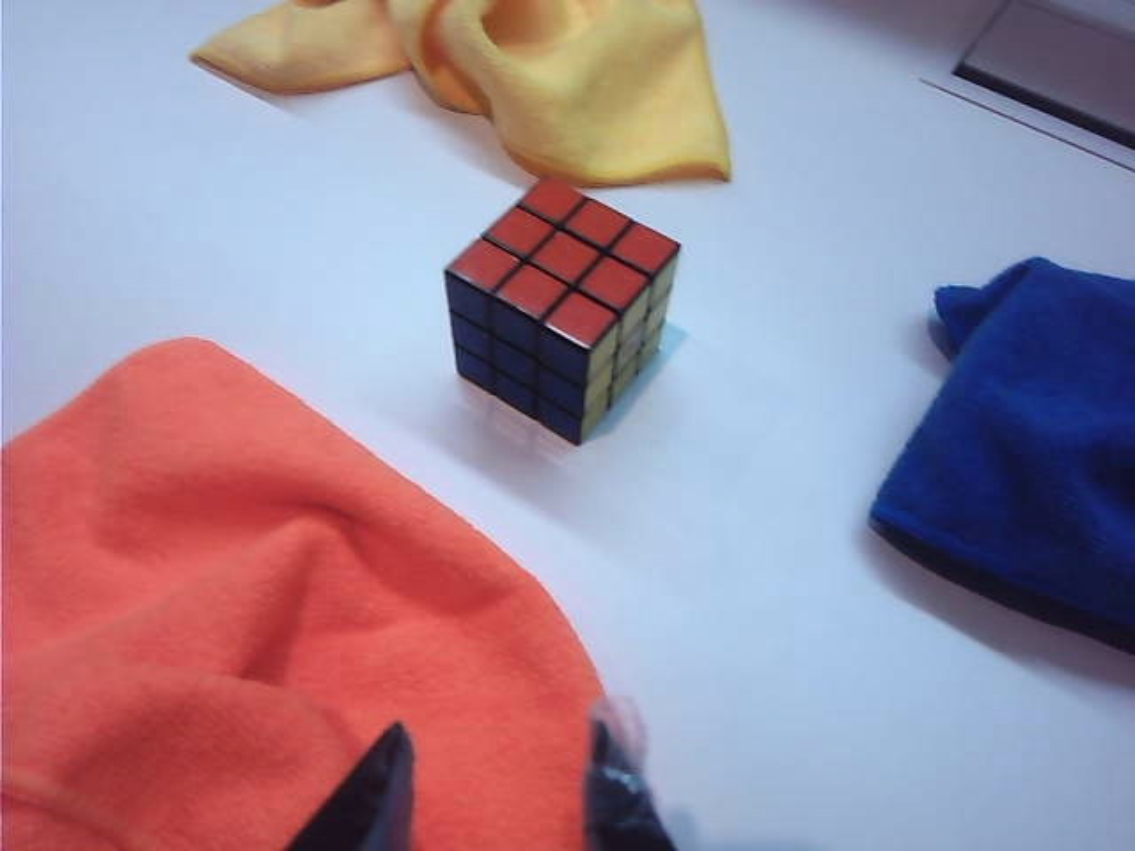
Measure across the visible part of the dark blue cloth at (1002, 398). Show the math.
Physical span ≈ 12.2 cm
Edges: (1002, 273), (1002, 601)
Span in the image = 601 - 273 = 328 px
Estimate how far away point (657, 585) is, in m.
0.264
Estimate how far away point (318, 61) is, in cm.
38.3
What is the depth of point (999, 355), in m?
0.276
